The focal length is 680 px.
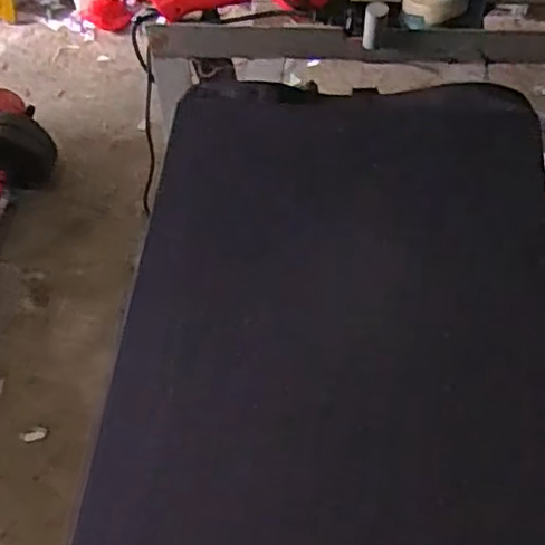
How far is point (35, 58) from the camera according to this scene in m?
2.488

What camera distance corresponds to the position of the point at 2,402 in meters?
1.605

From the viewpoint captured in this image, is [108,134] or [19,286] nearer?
[19,286]

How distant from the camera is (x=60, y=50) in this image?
2422mm

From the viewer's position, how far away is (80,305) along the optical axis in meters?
1.754

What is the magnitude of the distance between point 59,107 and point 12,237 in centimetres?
58.1

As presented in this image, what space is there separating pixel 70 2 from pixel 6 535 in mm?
1875

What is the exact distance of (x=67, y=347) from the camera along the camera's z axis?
167.8 centimetres

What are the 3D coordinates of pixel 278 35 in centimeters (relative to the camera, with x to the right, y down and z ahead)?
(0.8, -29.1, 82.6)

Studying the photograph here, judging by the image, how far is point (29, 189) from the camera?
6.509 ft

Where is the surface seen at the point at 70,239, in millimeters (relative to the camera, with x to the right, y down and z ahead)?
(-553, -91, 1872)

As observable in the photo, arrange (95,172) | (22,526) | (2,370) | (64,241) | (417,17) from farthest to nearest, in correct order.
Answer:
(95,172) > (64,241) > (2,370) > (22,526) > (417,17)

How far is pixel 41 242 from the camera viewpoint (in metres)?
1.857

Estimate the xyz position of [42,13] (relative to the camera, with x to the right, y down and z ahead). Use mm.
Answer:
(-854, -964, 2526)

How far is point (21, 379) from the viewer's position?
163.3 centimetres

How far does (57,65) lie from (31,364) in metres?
1.214

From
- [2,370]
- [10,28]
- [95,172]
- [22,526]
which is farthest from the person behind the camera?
[10,28]

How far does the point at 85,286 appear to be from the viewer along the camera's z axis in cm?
178.5

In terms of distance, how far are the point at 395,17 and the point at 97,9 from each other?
186.0 centimetres

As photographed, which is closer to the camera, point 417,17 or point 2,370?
point 417,17

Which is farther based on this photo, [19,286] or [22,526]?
[19,286]

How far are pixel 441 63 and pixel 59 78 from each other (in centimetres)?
187.9

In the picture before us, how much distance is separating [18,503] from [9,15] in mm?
1821
